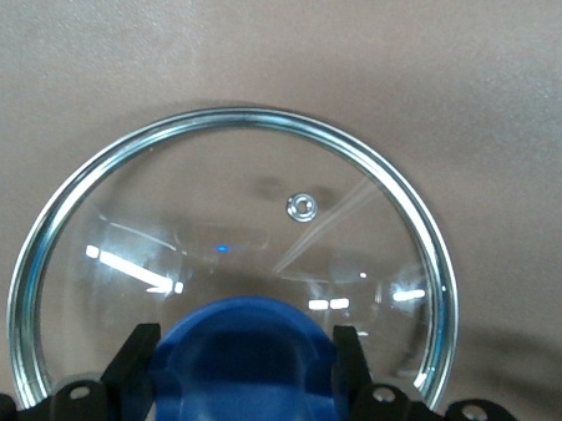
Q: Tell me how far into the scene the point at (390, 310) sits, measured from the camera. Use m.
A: 0.210 m
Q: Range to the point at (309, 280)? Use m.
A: 0.207 m
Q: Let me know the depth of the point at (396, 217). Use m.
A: 0.199 m
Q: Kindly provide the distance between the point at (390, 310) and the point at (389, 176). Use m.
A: 0.060 m
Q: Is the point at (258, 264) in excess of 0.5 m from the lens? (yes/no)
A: No
